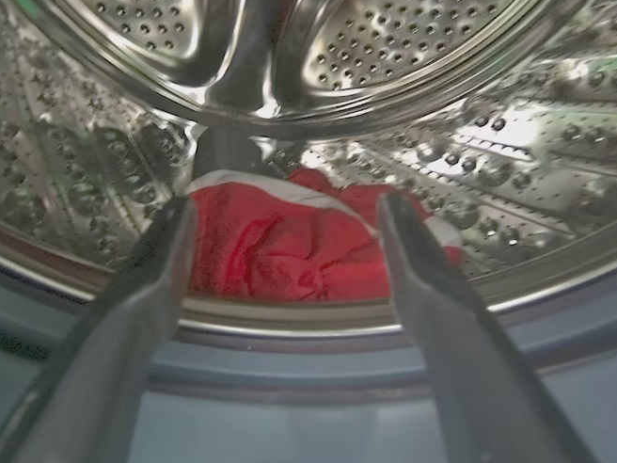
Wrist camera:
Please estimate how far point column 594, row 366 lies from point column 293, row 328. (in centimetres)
Roughly 11.6cm.

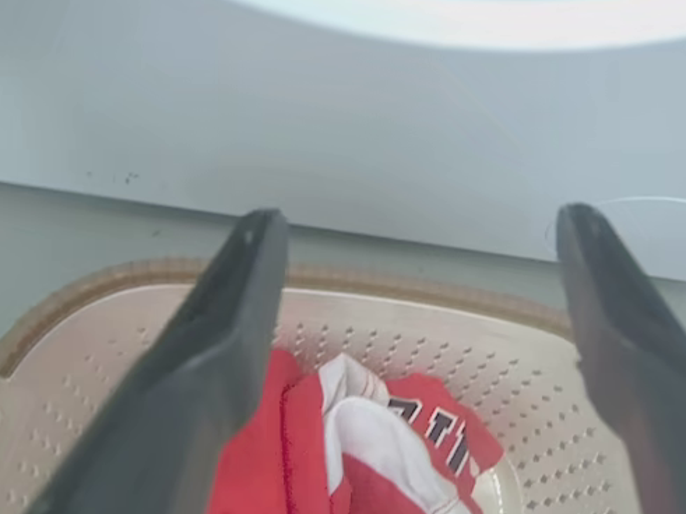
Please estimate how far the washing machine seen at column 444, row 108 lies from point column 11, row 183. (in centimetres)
Roughly 31.8cm.

